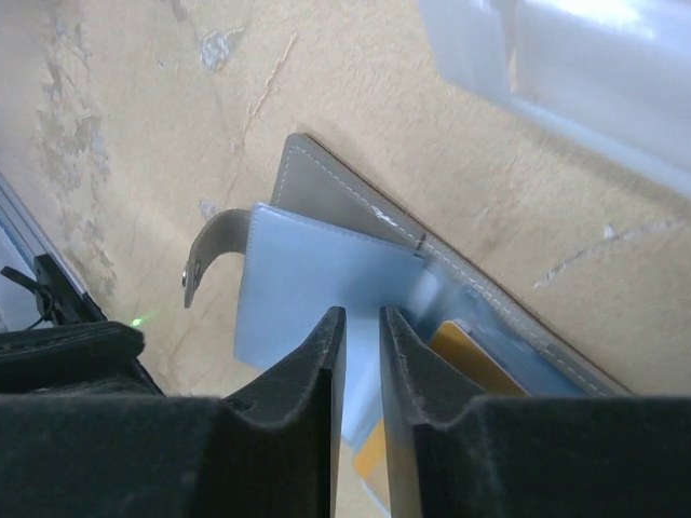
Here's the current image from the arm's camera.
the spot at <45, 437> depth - 3.3 cm
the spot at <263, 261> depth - 15.0 cm
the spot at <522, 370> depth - 11.4 cm
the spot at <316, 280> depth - 14.7 cm
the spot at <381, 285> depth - 14.1 cm
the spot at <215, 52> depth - 17.2 cm
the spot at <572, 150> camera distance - 10.0 cm
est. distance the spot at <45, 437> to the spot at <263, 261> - 11.8 cm
